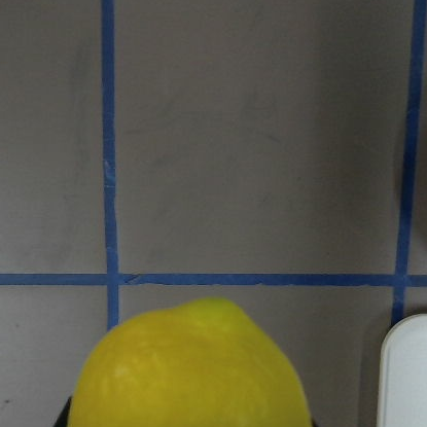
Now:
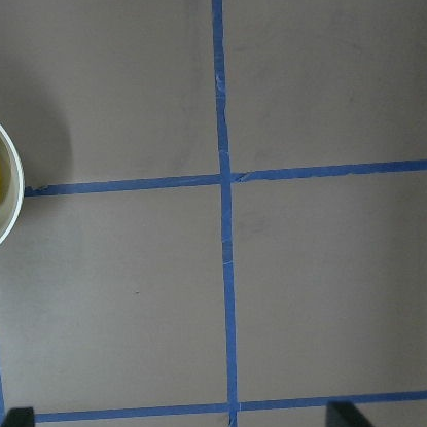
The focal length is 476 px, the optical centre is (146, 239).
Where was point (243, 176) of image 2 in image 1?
[133, 278]
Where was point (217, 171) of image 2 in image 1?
[103, 270]
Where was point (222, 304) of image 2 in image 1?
hidden
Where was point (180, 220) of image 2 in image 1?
[58, 323]
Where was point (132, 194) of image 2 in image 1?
[2, 290]
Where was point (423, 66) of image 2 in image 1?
[353, 165]
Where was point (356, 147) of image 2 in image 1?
[268, 254]
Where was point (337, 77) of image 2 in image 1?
[249, 172]
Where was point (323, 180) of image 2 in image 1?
[227, 289]
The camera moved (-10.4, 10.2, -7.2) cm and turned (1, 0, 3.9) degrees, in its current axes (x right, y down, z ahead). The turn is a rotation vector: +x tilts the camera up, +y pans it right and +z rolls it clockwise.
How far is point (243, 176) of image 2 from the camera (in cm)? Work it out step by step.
In image 1: (133, 278)
Lens distortion: small
Corrected for the turn = (133, 278) rotated by (-1, 0, -3.9) degrees = (136, 287)
Shift in y = 287 - 176 = 111 px
Pixels from centre = 287 - 239 = 48 px
Depth = (focal length * move down - pixels from centre * move ahead) / shift = (476 * 10.2 - 48 * (-7.2)) / 111 = (4855.2 - (-345.6)) / 111 = 5200.8 / 111 = 46.9 cm
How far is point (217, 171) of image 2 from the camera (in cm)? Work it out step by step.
In image 1: (103, 270)
Lens distortion: small
Corrected for the turn = (103, 270) rotated by (-1, 0, -3.9) degrees = (105, 281)
Shift in x = 105 - 217 = -112 px
Pixels from centre = 105 - 146 = -41 px
Depth = (focal length * move right - pixels from centre * move ahead) / shift = (476 * (-10.4) - (-41) * (-7.2)) / (-112) = (-4950.4 - 295.2) / (-112) = -5245.6 / (-112) = 46.8 cm
